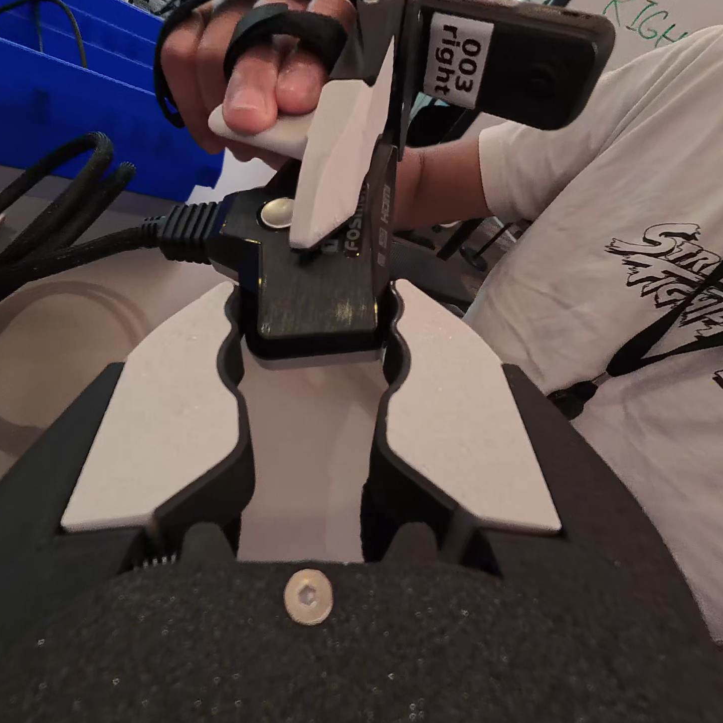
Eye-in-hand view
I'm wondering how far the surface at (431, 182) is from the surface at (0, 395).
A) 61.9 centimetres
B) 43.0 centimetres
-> B
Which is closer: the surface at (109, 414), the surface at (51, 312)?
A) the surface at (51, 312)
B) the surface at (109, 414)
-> B
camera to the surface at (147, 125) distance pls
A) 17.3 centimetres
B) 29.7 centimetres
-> B
